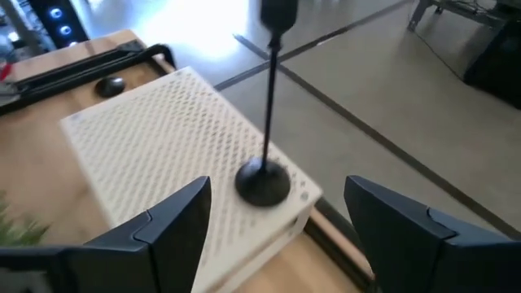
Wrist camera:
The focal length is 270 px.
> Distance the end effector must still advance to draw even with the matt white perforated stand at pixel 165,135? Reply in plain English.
Only counting the approach direction, the matt white perforated stand at pixel 165,135 is forward of the fingertip plane by 25.9cm.
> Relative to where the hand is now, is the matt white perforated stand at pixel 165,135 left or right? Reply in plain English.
To center on the matt white perforated stand at pixel 165,135, the arm must translate left.
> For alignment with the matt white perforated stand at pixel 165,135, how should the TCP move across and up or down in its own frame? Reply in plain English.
The alignment correction needed for the matt white perforated stand at pixel 165,135 in the gripper's own frame is 14.5cm to the left and 6.1cm down.
